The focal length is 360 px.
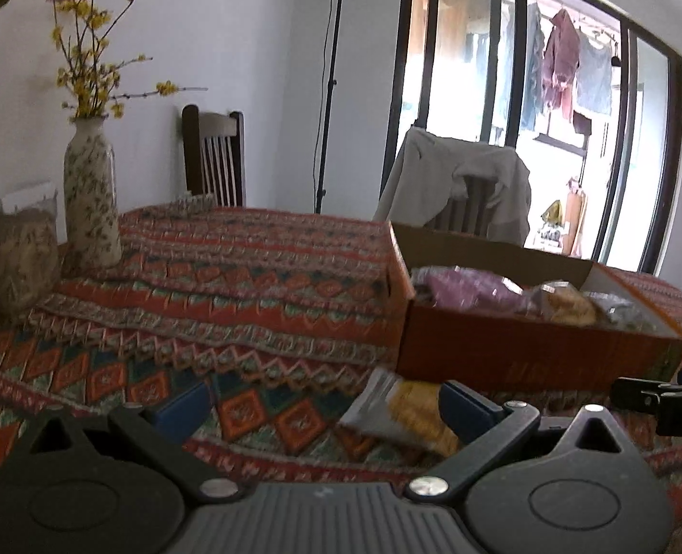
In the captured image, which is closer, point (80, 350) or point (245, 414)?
point (245, 414)

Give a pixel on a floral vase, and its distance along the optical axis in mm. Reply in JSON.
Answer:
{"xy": [91, 196], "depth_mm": 341}

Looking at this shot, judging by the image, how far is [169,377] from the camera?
0.229 metres

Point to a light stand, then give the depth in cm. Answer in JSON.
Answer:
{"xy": [328, 95], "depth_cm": 160.0}

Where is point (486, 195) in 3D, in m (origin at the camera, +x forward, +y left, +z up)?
(1.201, -0.523, 0.298)

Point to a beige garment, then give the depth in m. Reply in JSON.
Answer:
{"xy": [459, 184], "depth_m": 1.198}

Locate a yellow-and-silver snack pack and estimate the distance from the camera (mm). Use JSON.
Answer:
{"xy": [405, 415], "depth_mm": 197}

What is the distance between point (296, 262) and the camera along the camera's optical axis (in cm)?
46.2

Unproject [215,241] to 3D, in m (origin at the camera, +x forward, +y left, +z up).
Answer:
(0.509, 0.185, 0.054)

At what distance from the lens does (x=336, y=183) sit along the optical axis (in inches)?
75.12

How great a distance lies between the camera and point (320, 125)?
169.2 centimetres

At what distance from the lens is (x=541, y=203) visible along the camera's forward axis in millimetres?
3466

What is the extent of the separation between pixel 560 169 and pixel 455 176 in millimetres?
3079

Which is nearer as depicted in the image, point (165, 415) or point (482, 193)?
point (165, 415)

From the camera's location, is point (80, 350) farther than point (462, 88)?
No

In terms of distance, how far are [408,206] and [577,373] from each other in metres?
1.043

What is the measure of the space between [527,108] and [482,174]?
62.48 inches

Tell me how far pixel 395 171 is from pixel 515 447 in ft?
4.150

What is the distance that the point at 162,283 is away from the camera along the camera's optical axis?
0.360 m

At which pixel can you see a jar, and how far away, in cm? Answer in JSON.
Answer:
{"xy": [26, 259], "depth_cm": 26.2}

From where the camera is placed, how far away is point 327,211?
1.947 metres

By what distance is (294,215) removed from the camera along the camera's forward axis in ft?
2.295
